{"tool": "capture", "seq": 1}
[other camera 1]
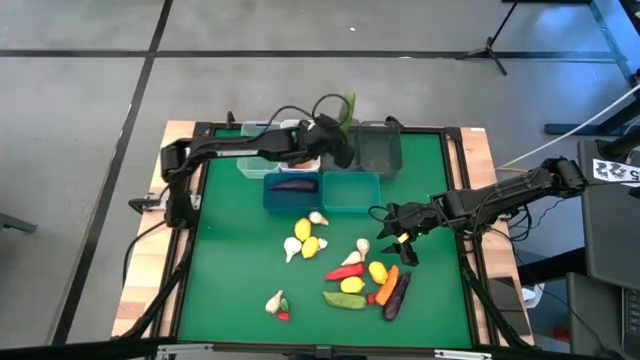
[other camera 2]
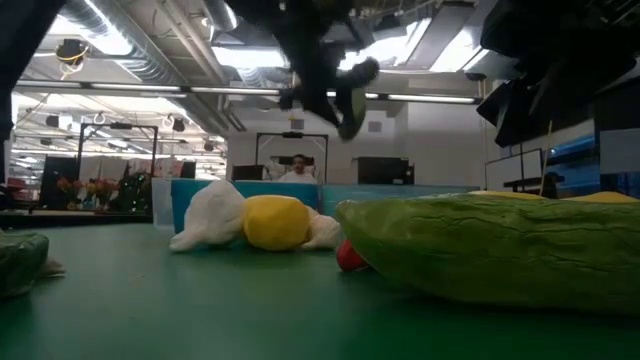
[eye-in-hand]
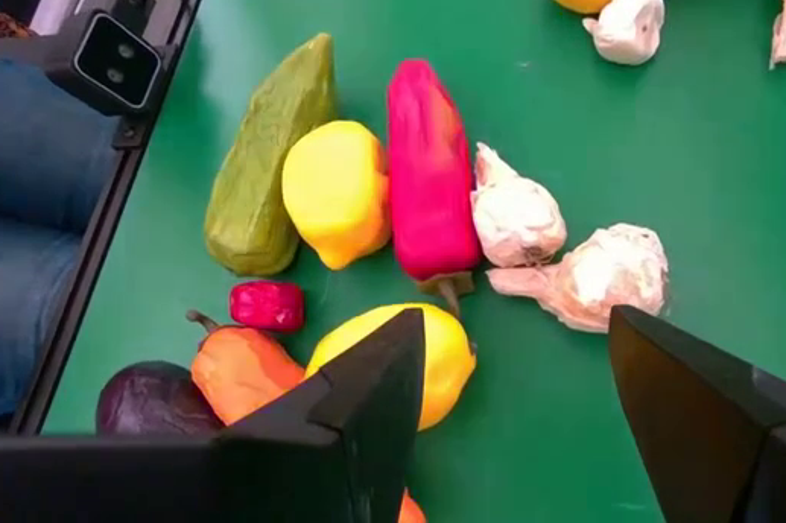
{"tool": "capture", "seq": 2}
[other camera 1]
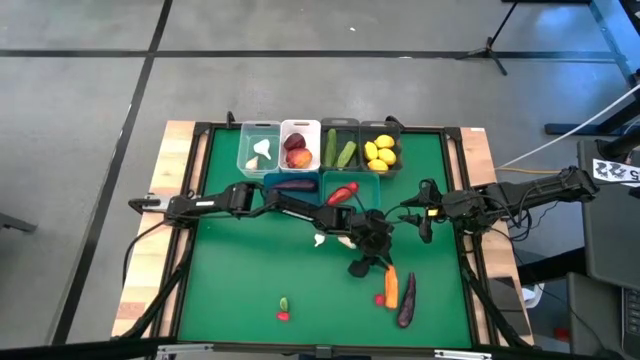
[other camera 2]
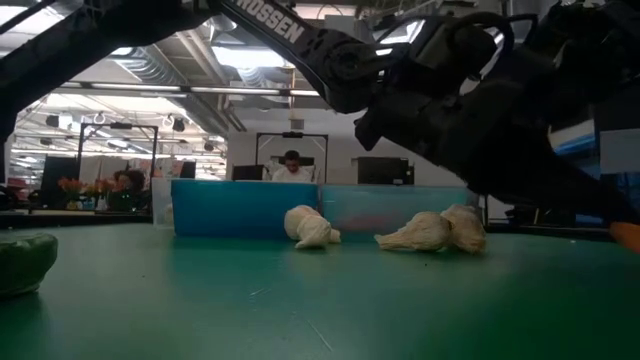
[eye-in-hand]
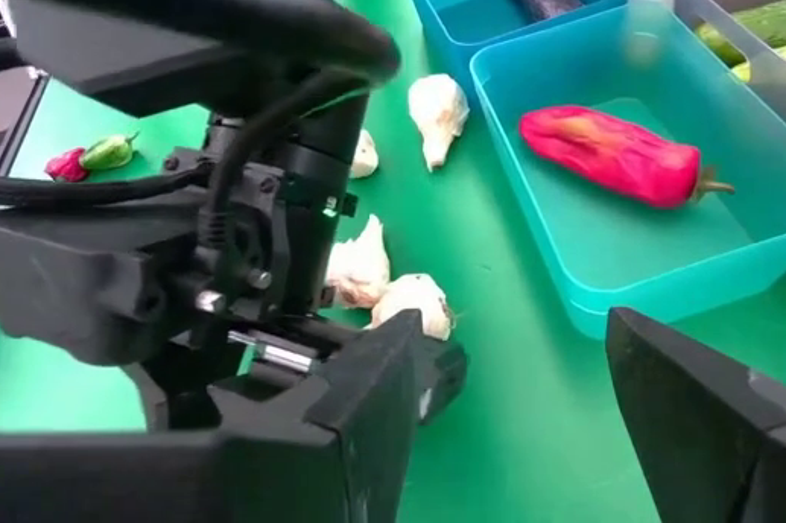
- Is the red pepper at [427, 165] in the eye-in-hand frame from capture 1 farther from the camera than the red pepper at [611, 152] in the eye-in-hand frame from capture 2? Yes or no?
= No.
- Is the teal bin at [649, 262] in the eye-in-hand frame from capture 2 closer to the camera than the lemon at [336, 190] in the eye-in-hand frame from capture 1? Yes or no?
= No.
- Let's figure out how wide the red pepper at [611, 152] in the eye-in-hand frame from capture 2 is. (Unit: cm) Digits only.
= 4
